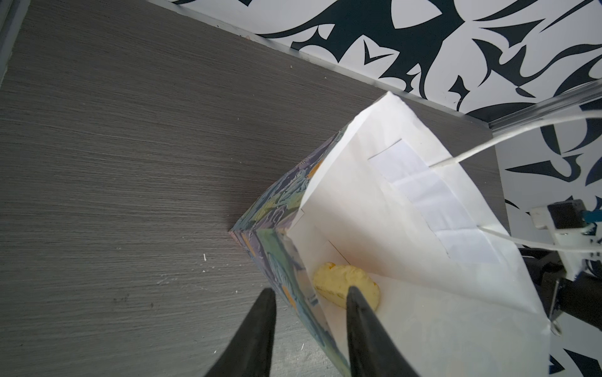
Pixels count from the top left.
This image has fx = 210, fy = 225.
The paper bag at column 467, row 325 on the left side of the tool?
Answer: nope
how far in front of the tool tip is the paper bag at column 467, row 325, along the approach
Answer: 5.2 centimetres
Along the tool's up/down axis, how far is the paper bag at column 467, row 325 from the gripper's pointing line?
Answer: 10.4 centimetres down
